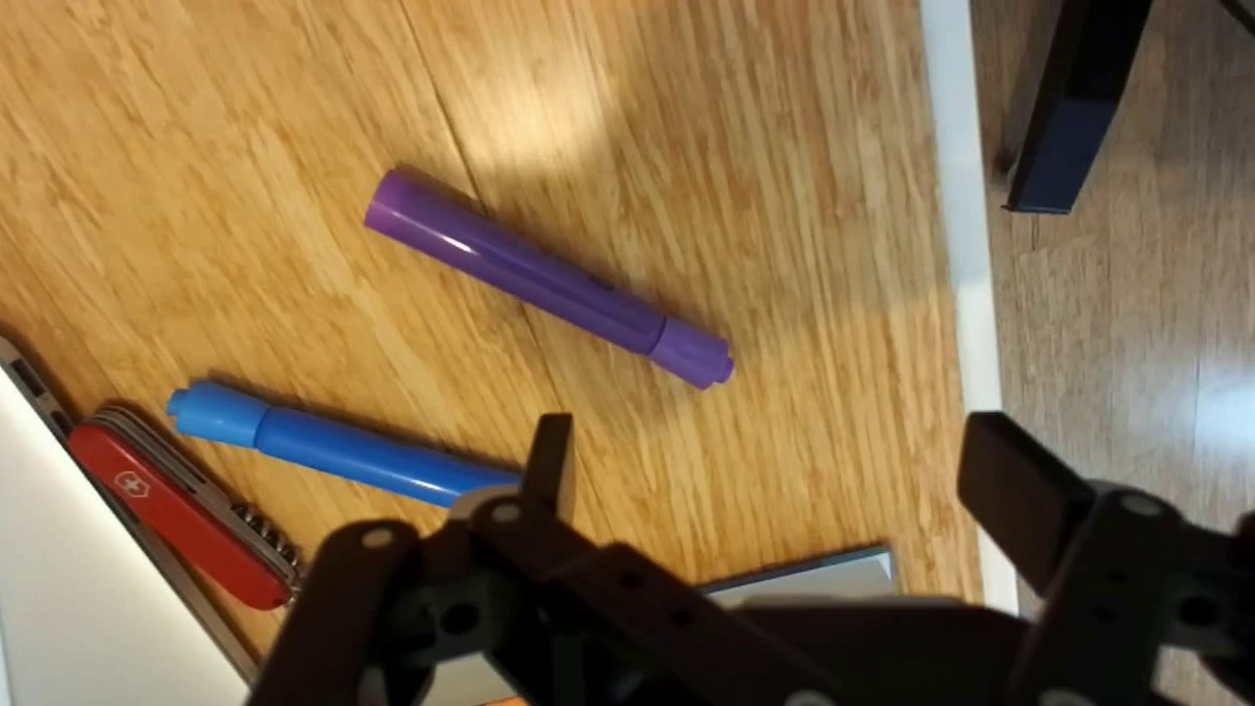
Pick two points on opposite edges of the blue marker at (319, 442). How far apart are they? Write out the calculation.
Actual span ≈ 10.6 cm
Edge pixels: (169, 399), (486, 490)
Span in the image = sqrt((486 - 169)^2 + (490 - 399)^2) = 330 px
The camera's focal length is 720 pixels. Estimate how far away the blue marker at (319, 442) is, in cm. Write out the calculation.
Distance from the camera = focal length * actual span / span in the image = 720 * 10.6 / 330 = 23.1 cm
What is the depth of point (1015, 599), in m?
0.31
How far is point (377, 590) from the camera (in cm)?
9.6
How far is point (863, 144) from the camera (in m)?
0.22
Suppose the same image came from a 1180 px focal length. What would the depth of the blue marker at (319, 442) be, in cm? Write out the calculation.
Distance from the camera = focal length * actual span / span in the image = 1180 * 10.6 / 330 = 37.9 cm
